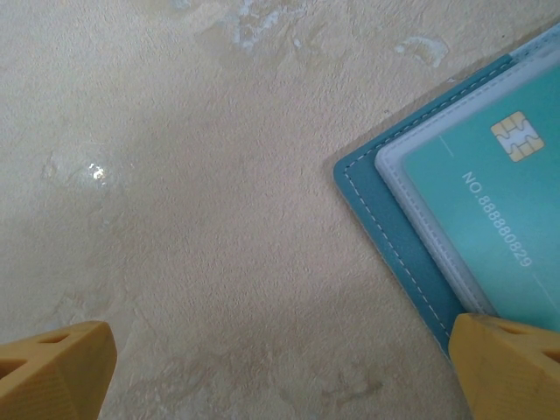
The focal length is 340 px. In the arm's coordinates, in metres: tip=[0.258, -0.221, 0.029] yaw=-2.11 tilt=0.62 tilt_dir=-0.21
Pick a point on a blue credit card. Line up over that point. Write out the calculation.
Blue credit card: pixel (486, 175)
Where the gripper would land: (289, 321)
Offset right in the image ≈ 0.056 m
Offset up in the image ≈ 0.043 m
Image right, in the arm's axes = (cos(yaw), sin(yaw)) = (cos(-2.11), sin(-2.11)) = (-0.513, -0.858)
Image up, in the arm's axes = (-sin(yaw), cos(yaw)) = (0.858, -0.513)
Move = offset right * image right + offset up * image up = 0.056 * (-0.513, -0.858) + 0.043 * (0.858, -0.513) = (0.008, -0.070) m
New position = tip + move = (0.258, -0.221) + (0.008, -0.070) = (0.266, -0.291) m
Length of the move = sqrt(0.008^2 + (-0.070)^2) = 0.070 m
Already lined up (within 0.02 m)? 0.070 >= 0.02, so no
